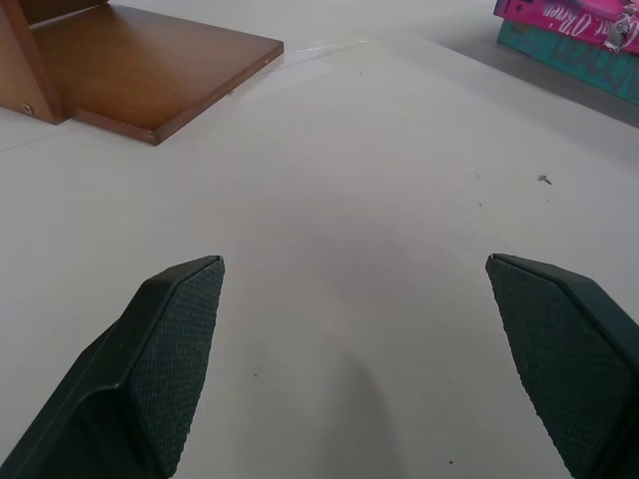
From where the camera is, is pixel (308,359) the more distant one compared to the stacked books at (574,41)? True or false? -> false
What's the range from the camera to pixel (361,450)? A rough figure will do. Tell me briefly. -> That's 12cm.
quick q: pixel (257,37) farther from cam than pixel (588,457)? True or false? -> true
Is the camera more than 60cm away from pixel (613,29)? True or false? -> false
